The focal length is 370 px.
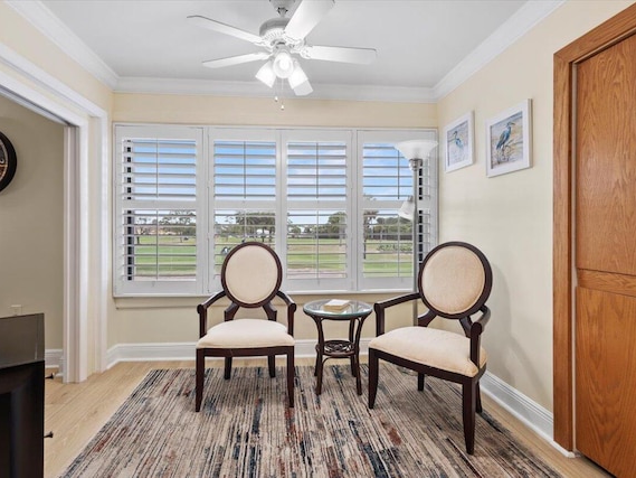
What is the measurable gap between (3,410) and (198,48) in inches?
98.1

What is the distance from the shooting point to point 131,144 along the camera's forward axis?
3.26 metres

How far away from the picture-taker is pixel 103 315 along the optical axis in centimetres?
307

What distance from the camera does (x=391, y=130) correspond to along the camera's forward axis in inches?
141

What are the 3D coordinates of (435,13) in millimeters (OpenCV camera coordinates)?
(728, -1402, 2328)

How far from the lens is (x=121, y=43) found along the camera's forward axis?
8.54 feet

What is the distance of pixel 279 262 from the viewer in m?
3.06

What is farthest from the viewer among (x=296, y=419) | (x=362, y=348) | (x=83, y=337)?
(x=362, y=348)

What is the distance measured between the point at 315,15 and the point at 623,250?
178cm

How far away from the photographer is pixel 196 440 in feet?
6.83

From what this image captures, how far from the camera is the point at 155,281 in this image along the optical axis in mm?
3282

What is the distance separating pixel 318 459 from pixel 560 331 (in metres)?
1.47

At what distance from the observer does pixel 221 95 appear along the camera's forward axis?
3.36m

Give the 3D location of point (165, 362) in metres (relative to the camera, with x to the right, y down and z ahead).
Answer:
(-1.40, 1.13, 3.31)

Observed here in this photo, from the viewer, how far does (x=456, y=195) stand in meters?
3.27

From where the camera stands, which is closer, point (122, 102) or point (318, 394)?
point (318, 394)

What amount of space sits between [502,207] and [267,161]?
6.49 ft

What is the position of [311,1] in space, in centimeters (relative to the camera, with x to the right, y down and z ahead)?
(-3, -103, 160)

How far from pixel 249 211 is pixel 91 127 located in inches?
58.3

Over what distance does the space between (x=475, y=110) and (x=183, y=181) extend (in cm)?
254

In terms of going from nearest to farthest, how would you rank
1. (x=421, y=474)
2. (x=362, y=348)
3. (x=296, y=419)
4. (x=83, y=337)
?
(x=421, y=474) → (x=296, y=419) → (x=83, y=337) → (x=362, y=348)

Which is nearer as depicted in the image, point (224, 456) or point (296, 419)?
point (224, 456)

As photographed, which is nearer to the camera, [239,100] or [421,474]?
[421,474]
